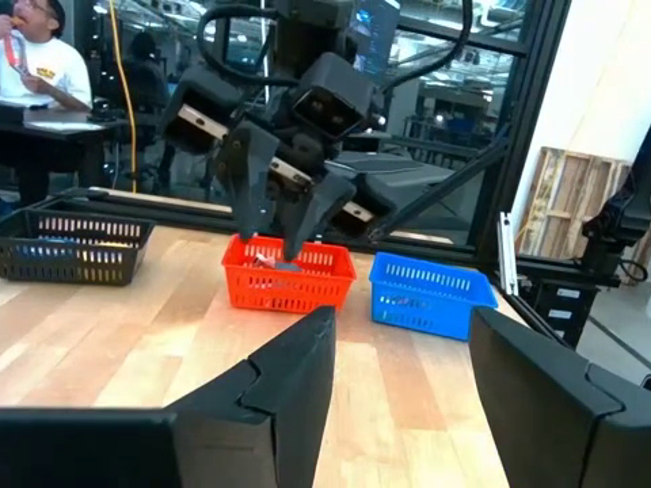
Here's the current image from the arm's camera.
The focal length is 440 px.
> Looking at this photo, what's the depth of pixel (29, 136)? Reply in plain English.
Close to 1.92 m.
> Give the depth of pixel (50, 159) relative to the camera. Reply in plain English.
Depth: 1.97 m.
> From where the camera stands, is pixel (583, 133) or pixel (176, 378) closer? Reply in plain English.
Looks like pixel (176, 378).
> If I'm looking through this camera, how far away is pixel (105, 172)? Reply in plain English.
2.18 m or so.
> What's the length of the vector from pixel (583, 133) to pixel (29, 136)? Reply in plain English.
Just about 3.21 m.
